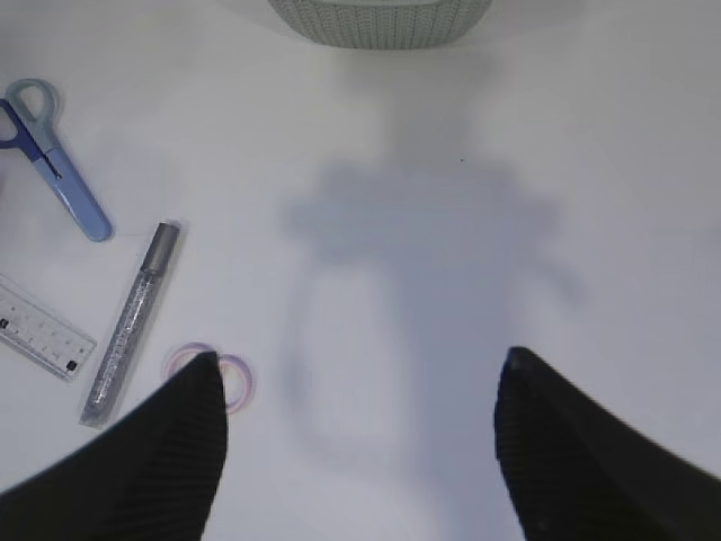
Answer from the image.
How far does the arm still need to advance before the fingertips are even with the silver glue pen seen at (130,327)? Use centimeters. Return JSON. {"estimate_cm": 19.4}
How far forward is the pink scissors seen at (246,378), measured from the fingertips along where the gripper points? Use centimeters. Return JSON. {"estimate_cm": 18.1}
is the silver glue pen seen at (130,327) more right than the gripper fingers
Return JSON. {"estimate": false}
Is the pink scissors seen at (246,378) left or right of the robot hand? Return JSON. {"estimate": "left"}
